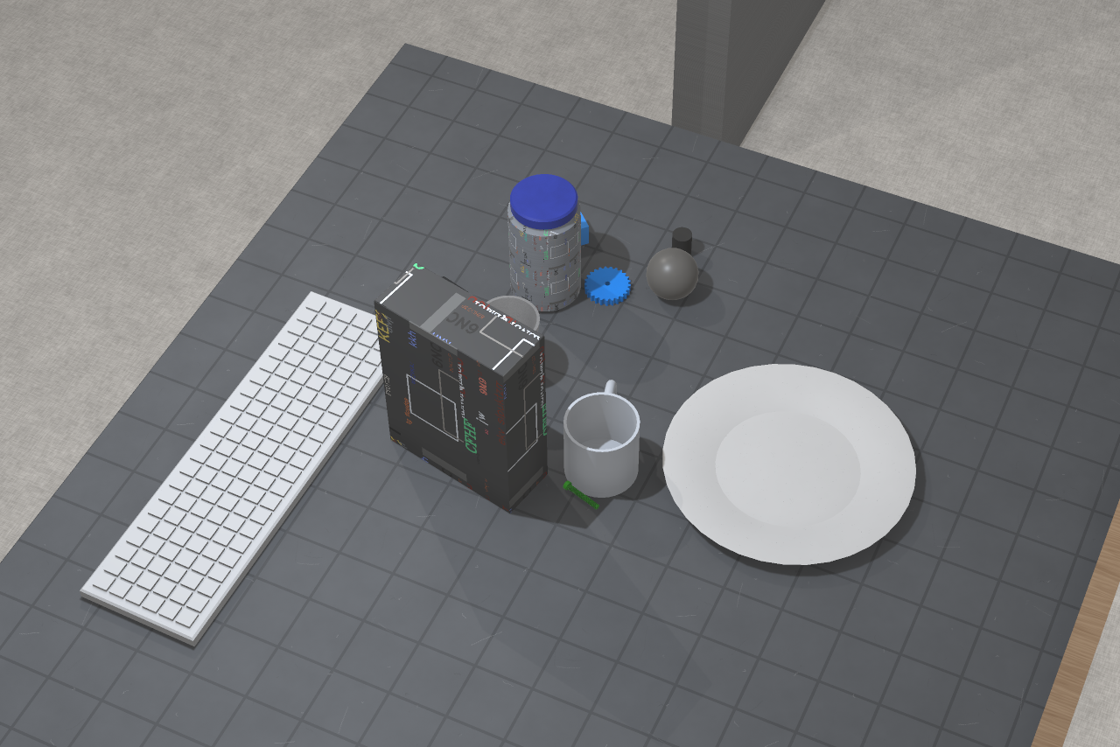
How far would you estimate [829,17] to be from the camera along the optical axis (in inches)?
140.23

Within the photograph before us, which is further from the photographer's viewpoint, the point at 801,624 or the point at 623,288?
the point at 623,288

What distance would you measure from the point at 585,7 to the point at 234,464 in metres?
1.769

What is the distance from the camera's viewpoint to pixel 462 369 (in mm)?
1878

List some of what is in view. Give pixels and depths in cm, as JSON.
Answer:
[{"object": "plate", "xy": [789, 464], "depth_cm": 203.5}, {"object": "jar", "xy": [545, 241], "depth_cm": 208.5}]

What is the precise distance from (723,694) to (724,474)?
10.01 inches

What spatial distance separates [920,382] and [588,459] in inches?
15.11

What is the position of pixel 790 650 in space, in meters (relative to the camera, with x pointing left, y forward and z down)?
(-0.218, 1.899, 0.262)

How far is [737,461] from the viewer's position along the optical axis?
203.8 centimetres

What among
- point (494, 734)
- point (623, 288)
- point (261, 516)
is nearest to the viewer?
point (494, 734)

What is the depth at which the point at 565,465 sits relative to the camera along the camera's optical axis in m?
2.019

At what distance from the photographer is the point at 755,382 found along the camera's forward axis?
82.39 inches

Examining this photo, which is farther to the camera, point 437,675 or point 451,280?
point 451,280

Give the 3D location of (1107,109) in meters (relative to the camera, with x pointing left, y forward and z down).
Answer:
(-0.929, 3.401, -0.448)

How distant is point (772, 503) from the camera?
6.575ft

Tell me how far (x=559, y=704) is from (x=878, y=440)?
0.443 meters

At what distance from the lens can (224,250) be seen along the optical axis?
3.209 m

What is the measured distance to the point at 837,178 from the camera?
2303mm
